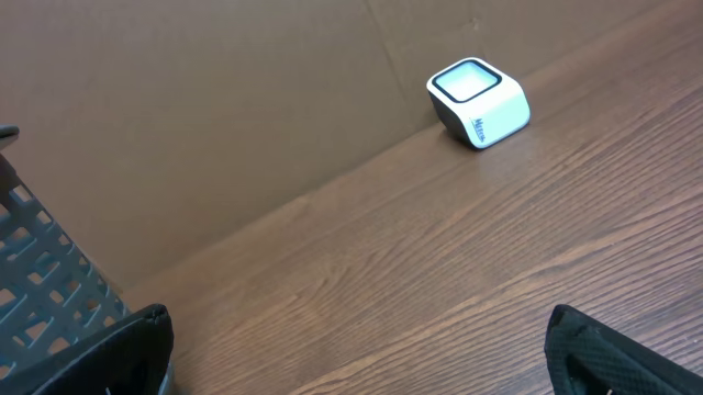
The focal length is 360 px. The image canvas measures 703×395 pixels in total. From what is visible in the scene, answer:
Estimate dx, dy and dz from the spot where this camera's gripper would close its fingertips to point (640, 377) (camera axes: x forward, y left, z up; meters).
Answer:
(-0.035, -0.050, 0.003)

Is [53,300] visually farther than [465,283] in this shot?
No

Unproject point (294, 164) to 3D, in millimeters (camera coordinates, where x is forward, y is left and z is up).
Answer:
(616, 102, 60)

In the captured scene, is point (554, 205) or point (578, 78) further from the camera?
point (578, 78)

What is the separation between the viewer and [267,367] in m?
0.333

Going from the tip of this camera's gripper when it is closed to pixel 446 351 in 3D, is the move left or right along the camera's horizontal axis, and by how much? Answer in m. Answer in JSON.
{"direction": "right", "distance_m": 0.070}

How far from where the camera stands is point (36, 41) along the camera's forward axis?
1.597 ft

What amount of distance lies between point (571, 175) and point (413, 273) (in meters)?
0.189

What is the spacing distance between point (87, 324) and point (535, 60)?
2.277 feet

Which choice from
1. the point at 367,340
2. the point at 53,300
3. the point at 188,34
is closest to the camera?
the point at 53,300

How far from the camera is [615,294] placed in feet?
0.792

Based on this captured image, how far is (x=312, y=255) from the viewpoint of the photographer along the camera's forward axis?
455 mm

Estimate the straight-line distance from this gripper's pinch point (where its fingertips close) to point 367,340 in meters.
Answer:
0.229

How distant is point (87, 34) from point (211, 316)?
42.6 cm

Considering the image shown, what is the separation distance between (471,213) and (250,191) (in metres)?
0.393

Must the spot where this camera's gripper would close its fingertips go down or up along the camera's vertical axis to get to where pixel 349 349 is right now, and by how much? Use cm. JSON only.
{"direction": "down", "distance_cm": 9.7}

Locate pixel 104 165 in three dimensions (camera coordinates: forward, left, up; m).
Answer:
(0.569, 0.401, 0.054)

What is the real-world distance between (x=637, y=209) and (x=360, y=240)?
26.9cm

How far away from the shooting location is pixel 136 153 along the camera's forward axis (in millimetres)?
568

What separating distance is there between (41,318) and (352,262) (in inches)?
10.51

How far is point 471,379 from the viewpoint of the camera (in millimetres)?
240

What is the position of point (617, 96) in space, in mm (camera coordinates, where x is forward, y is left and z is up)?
(433, -324, 126)

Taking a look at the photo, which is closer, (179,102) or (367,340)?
(367,340)

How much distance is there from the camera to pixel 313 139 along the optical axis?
603mm

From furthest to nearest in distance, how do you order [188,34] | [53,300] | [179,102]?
[179,102] > [188,34] > [53,300]

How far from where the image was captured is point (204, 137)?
1.884ft

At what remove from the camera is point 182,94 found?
21.36 inches
